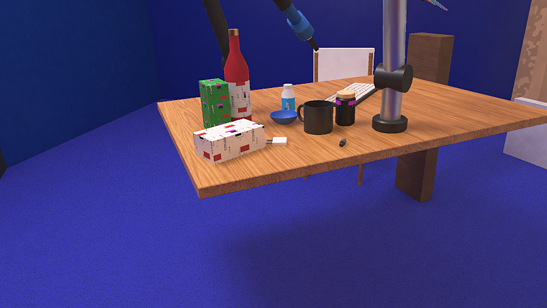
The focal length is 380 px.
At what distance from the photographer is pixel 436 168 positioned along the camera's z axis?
2740mm

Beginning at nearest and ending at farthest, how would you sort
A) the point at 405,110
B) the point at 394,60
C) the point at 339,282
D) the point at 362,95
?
the point at 394,60, the point at 405,110, the point at 362,95, the point at 339,282

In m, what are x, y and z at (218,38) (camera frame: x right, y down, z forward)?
(-0.178, -0.375, 1.223)

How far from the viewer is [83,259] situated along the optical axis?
1.917m

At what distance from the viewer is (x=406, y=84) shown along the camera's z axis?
1.070m

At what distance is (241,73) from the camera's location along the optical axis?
1.131m

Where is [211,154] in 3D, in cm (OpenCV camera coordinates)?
(-15.5, 0.1, 94.1)

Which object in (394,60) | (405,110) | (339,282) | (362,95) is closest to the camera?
(394,60)

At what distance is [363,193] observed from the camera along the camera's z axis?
2439 millimetres

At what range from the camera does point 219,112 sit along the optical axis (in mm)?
1139

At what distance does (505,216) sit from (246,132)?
6.070 ft

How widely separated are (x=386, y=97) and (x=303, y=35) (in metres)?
0.383

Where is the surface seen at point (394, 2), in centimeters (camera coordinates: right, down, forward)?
(31.1, -39.0, 96.6)

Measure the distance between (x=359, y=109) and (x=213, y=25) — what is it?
1.899ft

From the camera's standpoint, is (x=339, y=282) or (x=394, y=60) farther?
(x=339, y=282)

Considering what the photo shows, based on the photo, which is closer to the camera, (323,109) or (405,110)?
(323,109)

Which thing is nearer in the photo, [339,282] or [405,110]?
[405,110]

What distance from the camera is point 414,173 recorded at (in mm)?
2299

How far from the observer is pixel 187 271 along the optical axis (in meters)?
1.804

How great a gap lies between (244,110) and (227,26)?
0.287 meters

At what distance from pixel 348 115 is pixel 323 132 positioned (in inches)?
4.36

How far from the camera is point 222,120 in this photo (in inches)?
45.37

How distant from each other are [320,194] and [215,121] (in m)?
1.441
